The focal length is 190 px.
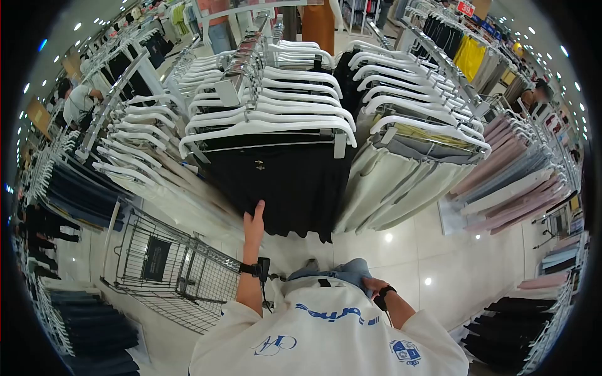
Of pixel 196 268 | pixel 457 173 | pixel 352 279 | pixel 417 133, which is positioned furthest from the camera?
pixel 196 268

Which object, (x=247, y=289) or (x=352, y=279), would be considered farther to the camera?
(x=352, y=279)

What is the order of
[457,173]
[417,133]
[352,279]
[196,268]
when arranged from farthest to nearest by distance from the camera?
[196,268] > [352,279] > [457,173] > [417,133]

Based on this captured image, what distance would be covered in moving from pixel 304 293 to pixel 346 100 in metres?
0.580

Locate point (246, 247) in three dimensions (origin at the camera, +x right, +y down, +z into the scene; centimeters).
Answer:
(-14.5, 15.5, 46.7)

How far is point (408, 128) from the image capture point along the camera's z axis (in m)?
0.387

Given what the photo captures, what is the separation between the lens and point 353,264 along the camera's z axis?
81.9 cm

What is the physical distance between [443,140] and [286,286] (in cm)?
63.5

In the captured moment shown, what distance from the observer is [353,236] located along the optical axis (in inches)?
54.76

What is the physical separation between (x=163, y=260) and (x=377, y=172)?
113.5 centimetres

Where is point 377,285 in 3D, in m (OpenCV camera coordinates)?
(0.269, 0.351, 0.588)

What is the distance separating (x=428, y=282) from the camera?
1.206 m

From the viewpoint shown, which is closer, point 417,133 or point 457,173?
point 417,133

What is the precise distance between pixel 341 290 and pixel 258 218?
27.7 cm

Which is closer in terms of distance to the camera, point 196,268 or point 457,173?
point 457,173

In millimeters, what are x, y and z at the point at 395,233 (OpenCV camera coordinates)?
(763, 381, 1422)

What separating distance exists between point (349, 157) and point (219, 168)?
0.284 metres

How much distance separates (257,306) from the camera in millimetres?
403

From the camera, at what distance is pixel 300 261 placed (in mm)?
1394

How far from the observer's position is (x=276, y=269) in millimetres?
1346

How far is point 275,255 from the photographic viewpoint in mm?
1420

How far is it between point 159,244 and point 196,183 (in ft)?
2.097

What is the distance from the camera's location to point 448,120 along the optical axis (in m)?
0.314
